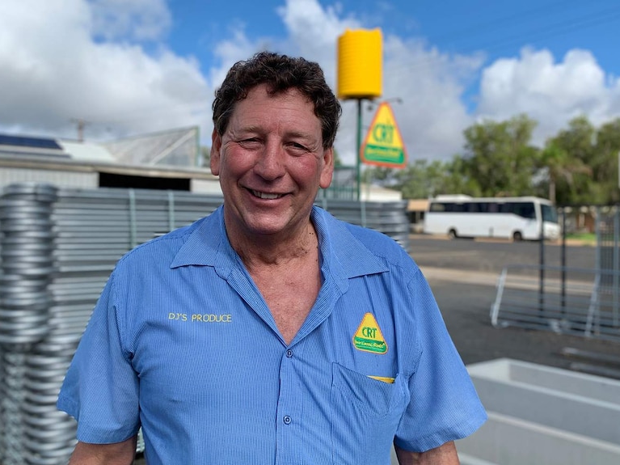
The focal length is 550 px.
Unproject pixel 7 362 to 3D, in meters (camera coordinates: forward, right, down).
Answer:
(3.98, -2.17, 0.94)

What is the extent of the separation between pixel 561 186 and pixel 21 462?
185 feet

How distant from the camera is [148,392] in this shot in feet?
4.57

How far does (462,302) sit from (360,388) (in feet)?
36.9

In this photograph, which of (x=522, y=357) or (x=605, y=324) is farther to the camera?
(x=605, y=324)

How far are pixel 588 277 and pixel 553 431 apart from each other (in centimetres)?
1584

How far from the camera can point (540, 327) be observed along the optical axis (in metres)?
9.43

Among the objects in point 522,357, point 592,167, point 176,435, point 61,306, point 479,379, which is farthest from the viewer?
point 592,167

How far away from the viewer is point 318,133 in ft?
5.01

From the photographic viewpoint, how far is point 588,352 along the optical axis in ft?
25.7

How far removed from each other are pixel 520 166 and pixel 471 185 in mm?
5145

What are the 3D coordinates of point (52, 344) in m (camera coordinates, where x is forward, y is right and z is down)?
(3.38, -1.57, 0.69)

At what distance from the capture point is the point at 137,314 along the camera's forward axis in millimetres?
1407

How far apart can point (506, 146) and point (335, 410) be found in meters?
59.5

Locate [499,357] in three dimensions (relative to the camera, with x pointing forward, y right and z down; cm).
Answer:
(769, 265, 174)

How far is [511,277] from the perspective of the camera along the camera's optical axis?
17474 millimetres

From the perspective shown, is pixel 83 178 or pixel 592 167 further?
pixel 592 167

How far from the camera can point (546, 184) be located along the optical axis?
5456 centimetres

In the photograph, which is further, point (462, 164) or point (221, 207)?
point (462, 164)

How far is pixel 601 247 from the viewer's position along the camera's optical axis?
988 centimetres

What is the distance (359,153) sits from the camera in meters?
8.94

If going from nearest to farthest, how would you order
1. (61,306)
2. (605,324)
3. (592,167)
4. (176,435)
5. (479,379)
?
(176,435) < (61,306) < (479,379) < (605,324) < (592,167)

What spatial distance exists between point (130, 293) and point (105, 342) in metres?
0.14
